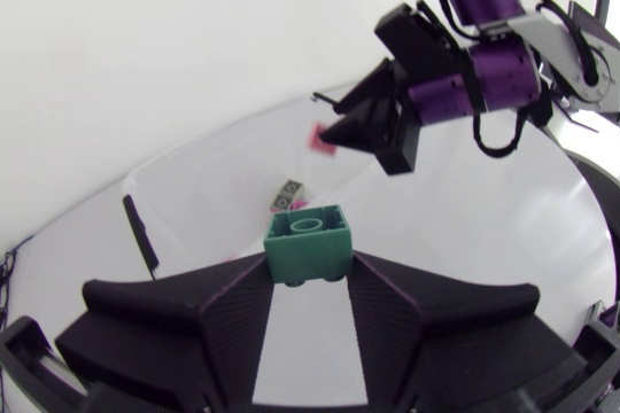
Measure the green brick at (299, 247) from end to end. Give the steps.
Actual size ≈ 3.2 cm
Endpoints: (265, 251), (352, 241)
Size in pixels = √((352 − 265)² + (251 − 241)²) = 88 px
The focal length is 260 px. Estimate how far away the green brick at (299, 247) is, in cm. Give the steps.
Depth = focal length × actual size / size in pixels = 260 × 3.2 / 88 = 9.5 cm
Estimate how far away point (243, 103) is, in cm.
60.9
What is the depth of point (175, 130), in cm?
53.7
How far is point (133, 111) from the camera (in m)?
0.443
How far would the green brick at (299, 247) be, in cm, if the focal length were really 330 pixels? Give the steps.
Depth = focal length × actual size / size in pixels = 330 × 3.2 / 88 = 12.0 cm
